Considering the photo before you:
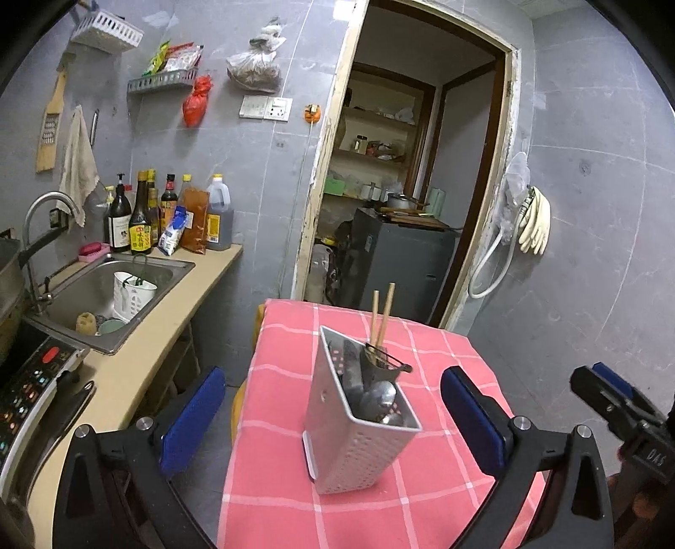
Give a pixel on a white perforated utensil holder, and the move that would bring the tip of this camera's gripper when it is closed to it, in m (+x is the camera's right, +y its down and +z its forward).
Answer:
[359,425], offset (0.018, 0.056, 0.031)

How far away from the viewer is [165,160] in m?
0.715

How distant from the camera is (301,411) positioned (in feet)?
1.098

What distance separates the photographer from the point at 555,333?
630 mm

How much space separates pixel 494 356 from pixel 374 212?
1.073 m

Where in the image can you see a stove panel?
(29, 388)

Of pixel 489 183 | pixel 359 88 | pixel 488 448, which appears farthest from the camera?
pixel 359 88

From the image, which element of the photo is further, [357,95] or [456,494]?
[357,95]

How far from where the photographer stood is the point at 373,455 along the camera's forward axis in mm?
193

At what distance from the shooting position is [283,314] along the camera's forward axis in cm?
51.1

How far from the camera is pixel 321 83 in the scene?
2.167 ft

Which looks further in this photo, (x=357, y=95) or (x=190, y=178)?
(x=357, y=95)

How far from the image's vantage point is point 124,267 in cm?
60.3

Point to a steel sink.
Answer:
(109,292)

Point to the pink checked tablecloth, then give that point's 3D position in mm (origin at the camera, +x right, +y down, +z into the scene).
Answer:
[443,350], at (249, 128, 542)

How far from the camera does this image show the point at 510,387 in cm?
79.7

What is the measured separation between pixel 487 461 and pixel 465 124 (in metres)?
1.867

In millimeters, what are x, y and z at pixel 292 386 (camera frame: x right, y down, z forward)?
(-61, 138, 366)

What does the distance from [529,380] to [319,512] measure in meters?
0.885

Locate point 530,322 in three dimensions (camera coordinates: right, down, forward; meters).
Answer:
(0.734, 0.107, 0.757)

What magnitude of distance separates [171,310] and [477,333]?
1.186 metres
